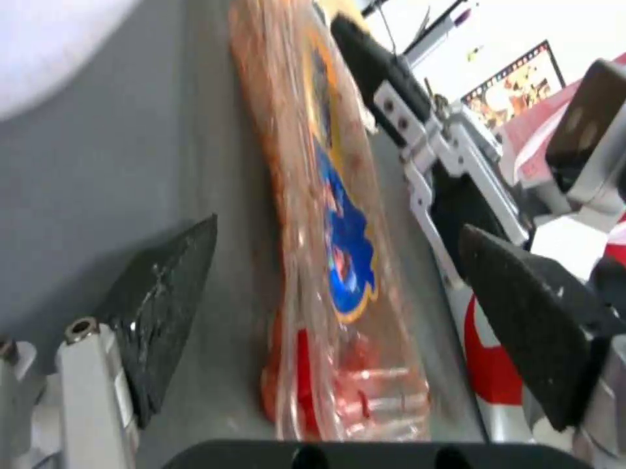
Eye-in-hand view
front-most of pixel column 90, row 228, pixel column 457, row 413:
pixel column 90, row 228
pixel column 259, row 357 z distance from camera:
13.5 centimetres
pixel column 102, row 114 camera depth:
11.4 centimetres
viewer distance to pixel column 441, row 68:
340.3 centimetres
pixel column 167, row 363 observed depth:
9.2 centimetres
